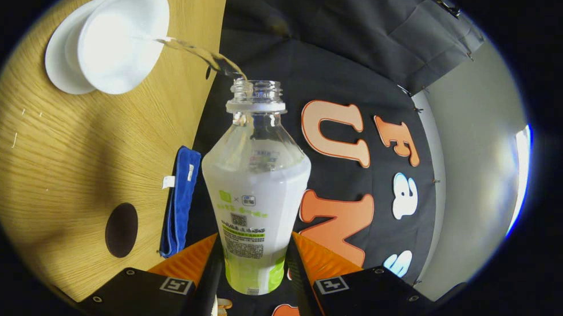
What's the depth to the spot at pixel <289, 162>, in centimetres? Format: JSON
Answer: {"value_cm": 8.6}
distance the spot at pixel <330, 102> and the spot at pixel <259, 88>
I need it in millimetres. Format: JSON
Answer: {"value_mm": 647}
